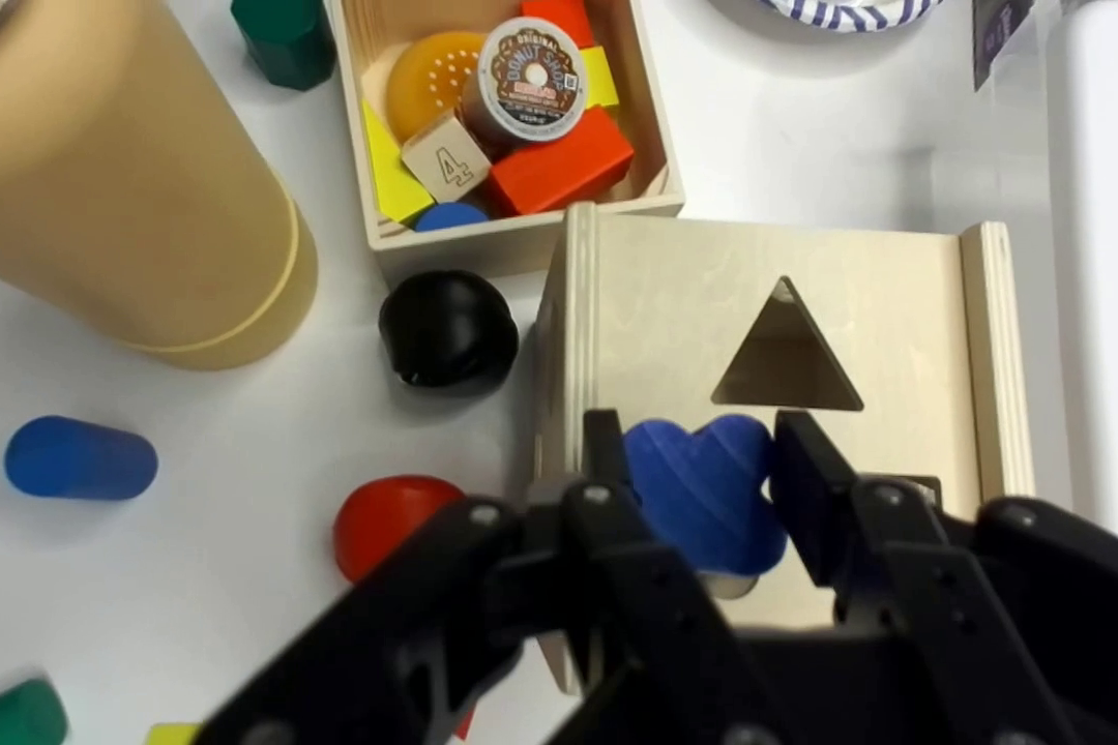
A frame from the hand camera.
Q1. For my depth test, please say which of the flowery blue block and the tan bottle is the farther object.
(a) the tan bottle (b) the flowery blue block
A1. (a) the tan bottle

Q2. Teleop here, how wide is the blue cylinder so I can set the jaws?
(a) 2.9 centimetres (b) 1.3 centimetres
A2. (a) 2.9 centimetres

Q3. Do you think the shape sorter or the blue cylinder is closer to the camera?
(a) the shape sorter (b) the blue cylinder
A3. (a) the shape sorter

